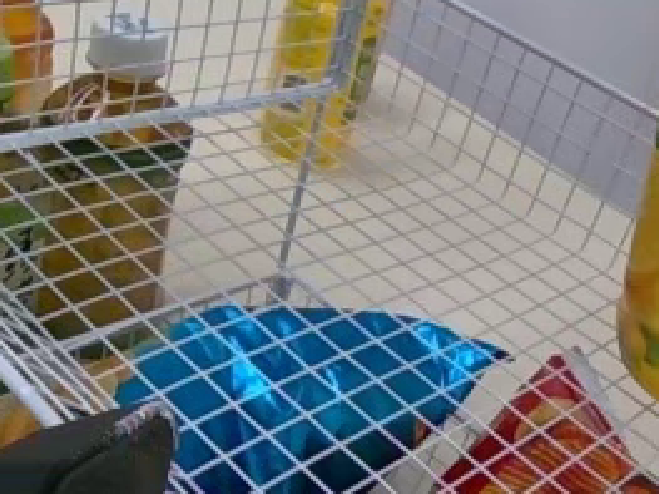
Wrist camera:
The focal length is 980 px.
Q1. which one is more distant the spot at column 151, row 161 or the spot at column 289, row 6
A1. The spot at column 289, row 6.

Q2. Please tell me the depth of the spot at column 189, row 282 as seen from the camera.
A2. I'd say 20.0 in.

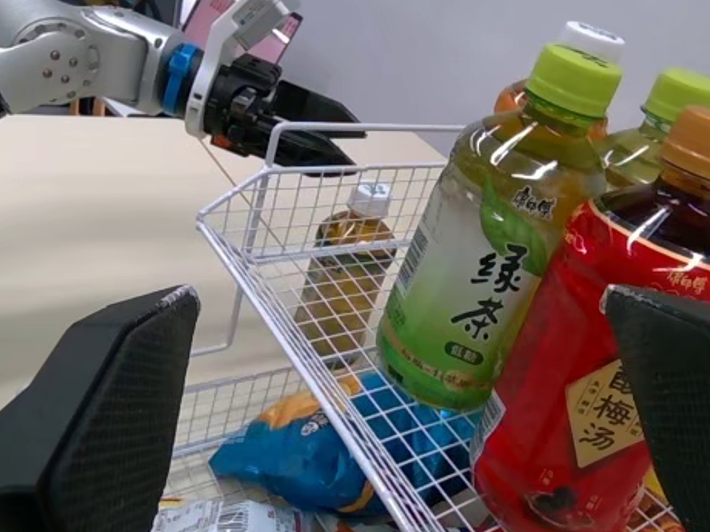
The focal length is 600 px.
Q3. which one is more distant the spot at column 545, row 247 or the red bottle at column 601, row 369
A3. The spot at column 545, row 247.

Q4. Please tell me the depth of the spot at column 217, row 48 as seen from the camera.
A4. I'd say 14.4 in.

